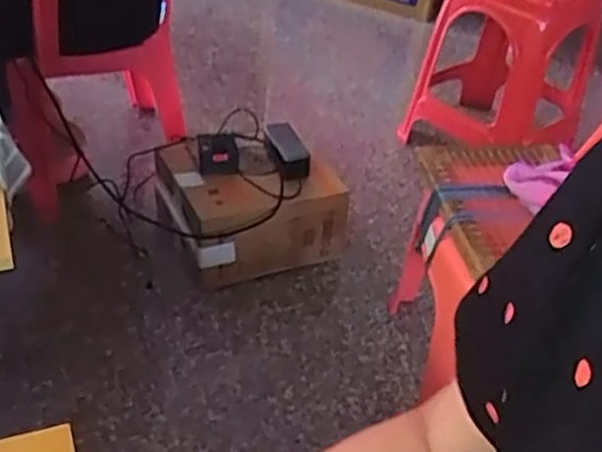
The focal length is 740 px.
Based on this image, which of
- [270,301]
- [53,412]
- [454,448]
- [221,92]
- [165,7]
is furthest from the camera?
[221,92]

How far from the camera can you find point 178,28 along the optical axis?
2285mm

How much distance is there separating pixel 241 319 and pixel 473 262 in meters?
0.50

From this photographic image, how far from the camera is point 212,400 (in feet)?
3.80

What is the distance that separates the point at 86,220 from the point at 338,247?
0.48 m

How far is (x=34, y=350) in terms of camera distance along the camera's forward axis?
1197mm

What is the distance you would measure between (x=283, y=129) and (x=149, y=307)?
42.8 cm

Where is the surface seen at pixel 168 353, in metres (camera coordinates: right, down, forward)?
(-0.222, 0.213, 1.233)

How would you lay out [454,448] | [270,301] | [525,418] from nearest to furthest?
[525,418], [454,448], [270,301]

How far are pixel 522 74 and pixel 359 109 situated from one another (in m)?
0.58

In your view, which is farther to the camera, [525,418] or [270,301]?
[270,301]

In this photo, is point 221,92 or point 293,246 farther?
point 221,92

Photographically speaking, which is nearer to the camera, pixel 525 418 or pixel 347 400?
pixel 525 418

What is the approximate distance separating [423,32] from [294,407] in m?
1.67

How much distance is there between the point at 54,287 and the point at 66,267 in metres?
0.04

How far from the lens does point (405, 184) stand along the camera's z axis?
5.660ft

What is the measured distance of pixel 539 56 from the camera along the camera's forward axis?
1.60 m

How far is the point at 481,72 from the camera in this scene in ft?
6.52

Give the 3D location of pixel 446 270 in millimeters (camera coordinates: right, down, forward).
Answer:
(198, 61, 1008)

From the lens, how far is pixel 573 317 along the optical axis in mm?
274

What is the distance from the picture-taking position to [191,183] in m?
1.35

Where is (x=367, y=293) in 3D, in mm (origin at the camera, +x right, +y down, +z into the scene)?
(126, 127, 1398)

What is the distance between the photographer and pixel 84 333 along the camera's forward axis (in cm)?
123.9
